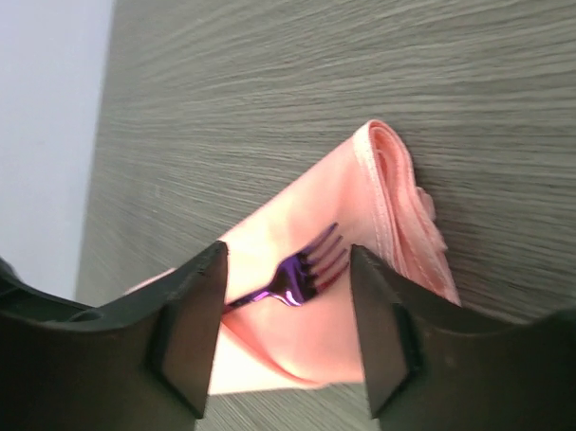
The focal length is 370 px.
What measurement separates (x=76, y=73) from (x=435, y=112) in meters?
0.551

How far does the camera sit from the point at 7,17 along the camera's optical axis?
46.7 cm

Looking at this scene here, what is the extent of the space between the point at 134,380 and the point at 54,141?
1.859 ft

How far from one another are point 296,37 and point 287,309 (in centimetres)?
14.5

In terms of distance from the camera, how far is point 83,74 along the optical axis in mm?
530

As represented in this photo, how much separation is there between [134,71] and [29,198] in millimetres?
263

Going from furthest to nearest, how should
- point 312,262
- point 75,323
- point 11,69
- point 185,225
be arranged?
point 11,69 > point 185,225 > point 312,262 > point 75,323

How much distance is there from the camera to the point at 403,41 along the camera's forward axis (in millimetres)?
150

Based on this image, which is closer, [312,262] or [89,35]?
[312,262]

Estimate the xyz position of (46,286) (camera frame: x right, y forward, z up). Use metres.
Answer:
(-0.363, 0.560, -0.107)

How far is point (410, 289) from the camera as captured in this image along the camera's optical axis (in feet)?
0.321

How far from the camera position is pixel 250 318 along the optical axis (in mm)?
187

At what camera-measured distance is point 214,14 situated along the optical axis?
27.5 centimetres

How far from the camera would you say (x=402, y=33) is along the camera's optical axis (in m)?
0.151

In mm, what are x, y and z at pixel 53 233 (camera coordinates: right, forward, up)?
(-346, 550, -27)

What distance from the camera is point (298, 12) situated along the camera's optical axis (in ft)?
0.663

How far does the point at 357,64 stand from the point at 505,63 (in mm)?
66

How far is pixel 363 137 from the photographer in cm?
13.7

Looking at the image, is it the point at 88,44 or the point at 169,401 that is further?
the point at 88,44

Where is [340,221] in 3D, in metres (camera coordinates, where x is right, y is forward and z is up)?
(0.021, 0.151, -0.002)

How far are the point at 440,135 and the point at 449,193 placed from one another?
2.2cm

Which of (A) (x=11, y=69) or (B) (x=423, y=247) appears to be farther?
(A) (x=11, y=69)

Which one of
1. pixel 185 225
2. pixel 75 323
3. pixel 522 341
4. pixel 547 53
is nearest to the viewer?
pixel 522 341
